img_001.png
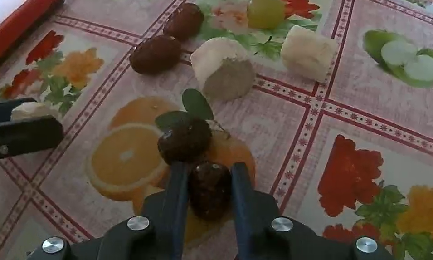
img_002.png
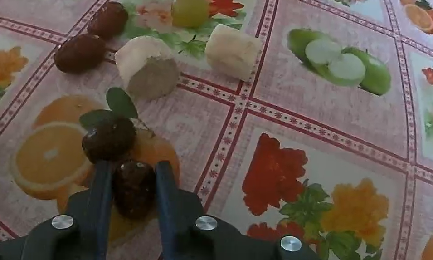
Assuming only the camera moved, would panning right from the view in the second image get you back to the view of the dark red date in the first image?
no
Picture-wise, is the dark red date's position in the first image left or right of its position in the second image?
right
